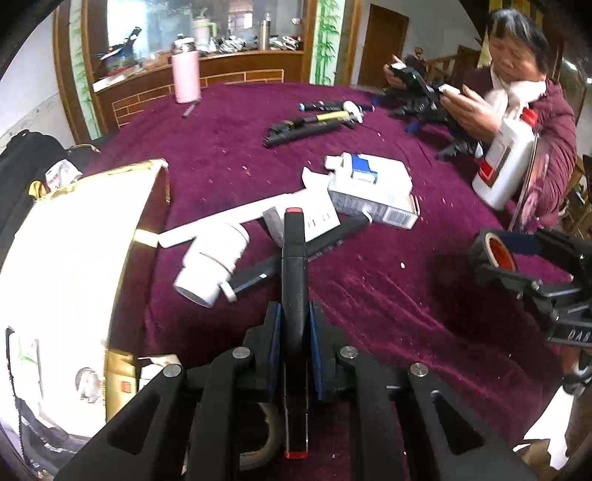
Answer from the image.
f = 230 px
[INFO] distance between the white bottle near (213, 263) and the purple tablecloth near (370, 296): 11.7 centimeters
[INFO] the purple tablecloth near (370, 296) camera depth: 16.6 centimeters
[INFO] lens-to-pink bottle near (187, 74) distance: 38.6 centimeters
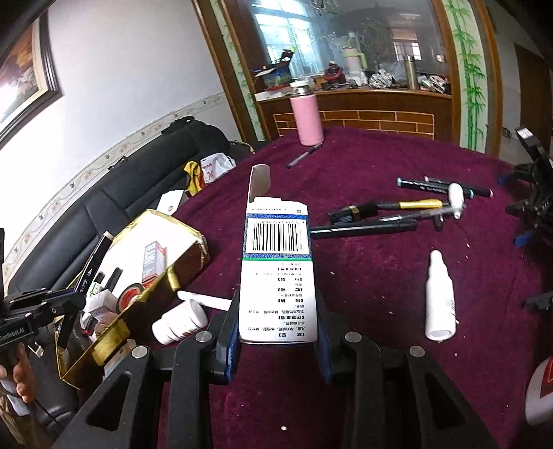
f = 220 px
[INFO] distance between the spot at pixel (217, 255) and the white medicine carton near (277, 274): 23.3 centimeters
[INFO] the white medicine carton near (277, 274) camera depth: 10.0 centimeters
[INFO] lens-to-white dropper bottle near (439, 306) distance: 14.2 centimeters
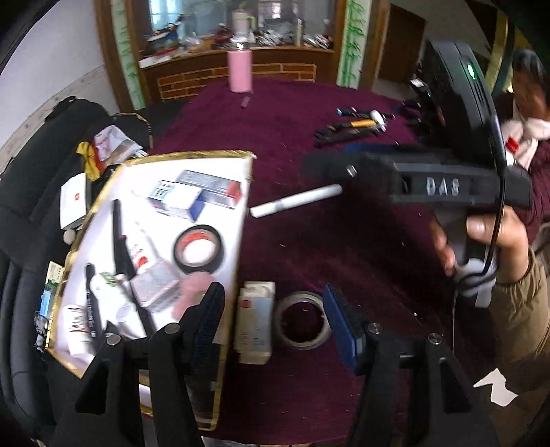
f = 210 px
[INFO] distance between the gold-rimmed white tray near (240, 220) and the spot at pixel (122, 317): 18.4 centimeters
[INFO] the small white box near (255, 321) camera depth: 18.8 centimeters
[INFO] lens-to-spot at pixel (181, 179) distance: 26.5 centimeters
